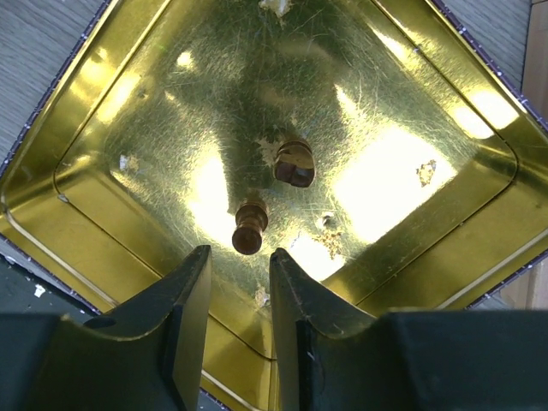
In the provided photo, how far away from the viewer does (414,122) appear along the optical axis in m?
0.17

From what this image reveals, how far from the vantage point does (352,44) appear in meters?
0.16

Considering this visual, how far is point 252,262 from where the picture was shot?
198 mm

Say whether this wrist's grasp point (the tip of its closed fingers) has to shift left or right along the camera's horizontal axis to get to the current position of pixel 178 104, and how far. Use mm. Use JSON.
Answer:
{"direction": "left", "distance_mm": 30}

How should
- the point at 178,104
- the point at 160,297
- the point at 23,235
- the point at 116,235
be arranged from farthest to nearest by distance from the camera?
the point at 116,235, the point at 178,104, the point at 23,235, the point at 160,297

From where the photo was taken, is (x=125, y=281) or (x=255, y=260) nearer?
(x=125, y=281)

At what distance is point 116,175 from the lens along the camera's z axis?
184 mm

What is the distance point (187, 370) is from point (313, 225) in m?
0.12

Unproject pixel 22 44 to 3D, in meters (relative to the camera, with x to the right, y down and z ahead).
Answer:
(-0.121, -0.077, 0.169)

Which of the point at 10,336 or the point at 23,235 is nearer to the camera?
the point at 10,336

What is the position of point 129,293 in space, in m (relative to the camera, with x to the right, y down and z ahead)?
(-0.069, 0.042, 0.172)

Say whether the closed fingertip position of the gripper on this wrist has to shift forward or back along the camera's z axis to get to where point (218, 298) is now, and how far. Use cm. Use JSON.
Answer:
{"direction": "forward", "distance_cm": 5.8}

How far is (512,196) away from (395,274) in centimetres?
6.3

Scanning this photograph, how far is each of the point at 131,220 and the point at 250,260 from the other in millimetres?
67

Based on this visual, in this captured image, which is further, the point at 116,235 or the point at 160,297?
the point at 116,235

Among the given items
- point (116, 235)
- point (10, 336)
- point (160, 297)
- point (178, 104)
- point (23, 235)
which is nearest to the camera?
point (10, 336)

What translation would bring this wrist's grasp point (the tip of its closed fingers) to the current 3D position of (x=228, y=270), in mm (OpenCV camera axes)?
(-11, 15, 52)

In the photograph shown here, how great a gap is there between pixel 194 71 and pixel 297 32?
0.158ft

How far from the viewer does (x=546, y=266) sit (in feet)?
0.56

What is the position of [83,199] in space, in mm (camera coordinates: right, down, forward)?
(-101, -3, 188)

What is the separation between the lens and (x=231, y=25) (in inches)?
6.25

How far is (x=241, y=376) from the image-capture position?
0.19 m

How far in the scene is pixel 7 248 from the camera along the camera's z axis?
20.7cm

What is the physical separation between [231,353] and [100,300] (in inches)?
3.04

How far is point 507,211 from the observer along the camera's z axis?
167 mm

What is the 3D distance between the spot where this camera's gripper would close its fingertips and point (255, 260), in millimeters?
51

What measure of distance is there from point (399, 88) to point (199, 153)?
0.313ft
